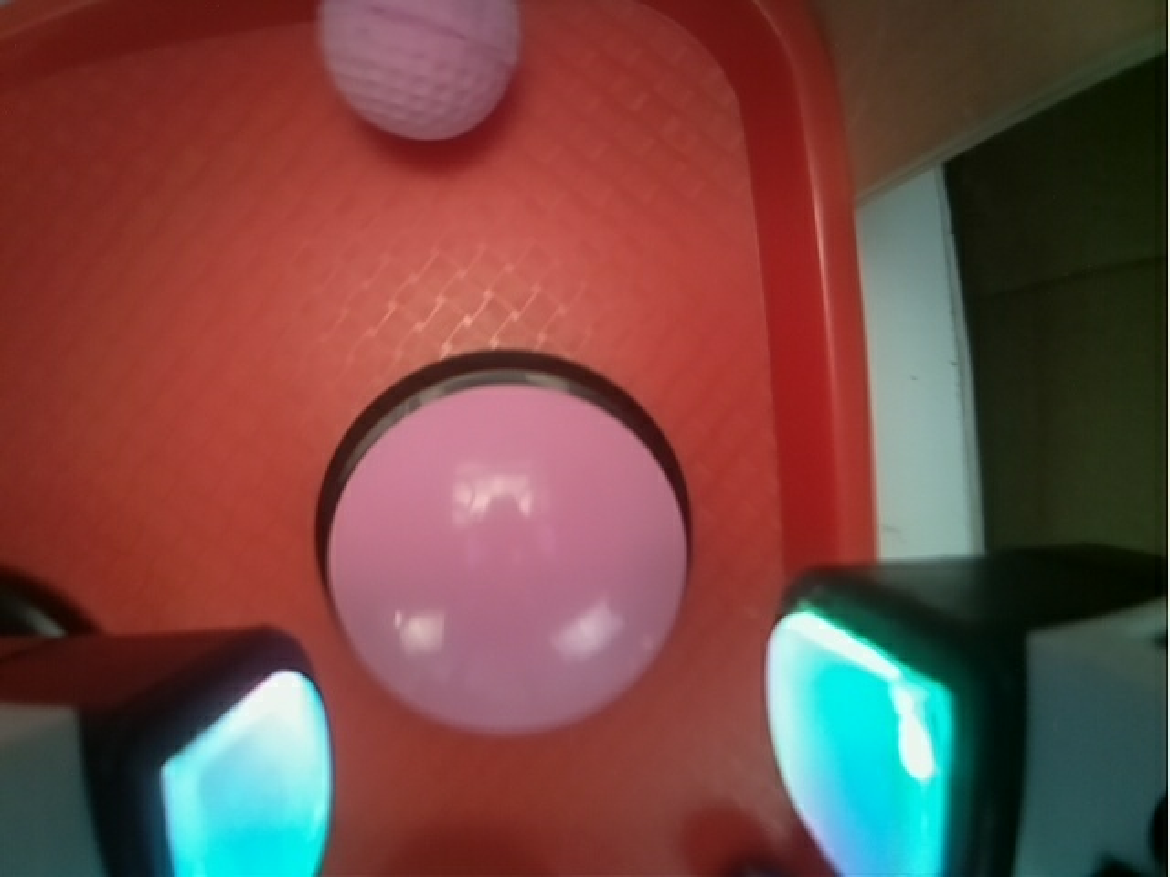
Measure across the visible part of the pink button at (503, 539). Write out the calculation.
True size ≈ 8.3 cm
Edge pixels: (503, 351), (503, 733)
Size in the image = 733 - 351 = 382 px
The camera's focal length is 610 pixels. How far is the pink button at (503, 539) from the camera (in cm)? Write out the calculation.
Depth = focal length × true size / size in the image = 610 × 8.3 / 382 = 13.3 cm
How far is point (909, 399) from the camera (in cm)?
17.5
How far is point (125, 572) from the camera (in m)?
0.15
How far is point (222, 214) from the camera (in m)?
0.15
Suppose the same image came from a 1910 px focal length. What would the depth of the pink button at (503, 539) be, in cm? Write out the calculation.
Depth = focal length × true size / size in the image = 1910 × 8.3 / 382 = 41.5 cm
